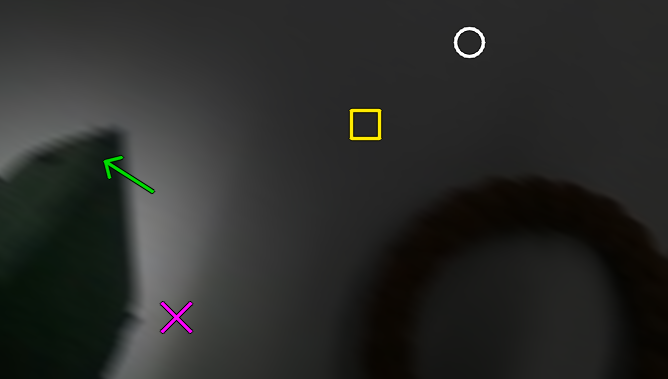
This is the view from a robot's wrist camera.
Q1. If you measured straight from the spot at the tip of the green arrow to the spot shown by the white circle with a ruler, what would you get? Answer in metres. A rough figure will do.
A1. 0.08 m

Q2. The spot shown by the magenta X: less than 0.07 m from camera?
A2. no

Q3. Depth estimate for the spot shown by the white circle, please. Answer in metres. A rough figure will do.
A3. 0.15 m

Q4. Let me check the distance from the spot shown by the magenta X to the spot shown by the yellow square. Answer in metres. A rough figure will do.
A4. 0.05 m

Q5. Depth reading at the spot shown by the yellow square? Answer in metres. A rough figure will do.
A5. 0.14 m

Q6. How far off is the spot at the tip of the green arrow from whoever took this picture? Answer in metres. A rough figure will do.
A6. 0.09 m

